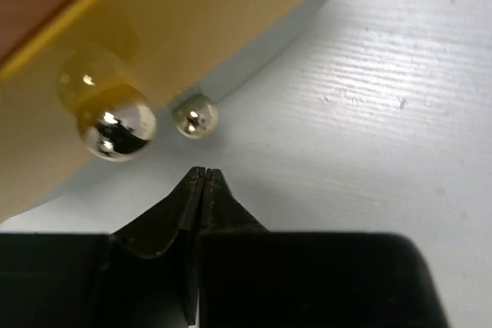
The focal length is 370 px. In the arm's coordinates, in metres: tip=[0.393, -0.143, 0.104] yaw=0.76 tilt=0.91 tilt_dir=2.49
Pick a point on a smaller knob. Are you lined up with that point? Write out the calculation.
Smaller knob: at (195, 117)
Spot straight below the gripper: (240, 163)
Error right in the picture ≈ -0.012 m
Error up in the picture ≈ 0.027 m
Picture right, in the arm's axes = (cos(yaw), sin(yaw)) = (cos(0.76), sin(0.76)) = (0.725, 0.689)
Picture up, in the arm's axes = (-sin(yaw), cos(yaw)) = (-0.689, 0.725)
Move = error right × picture right + error up × picture up = -0.012 × (0.725, 0.689) + 0.027 × (-0.689, 0.725) = (-0.027, 0.011) m
Target = tip + move = (0.393, -0.143) + (-0.027, 0.011) = (0.366, -0.132) m
Length of the move = √((-0.027)² + 0.011²) = 0.029 m
Lined up (within 0.02 m)? 0.029 ≥ 0.02, so no
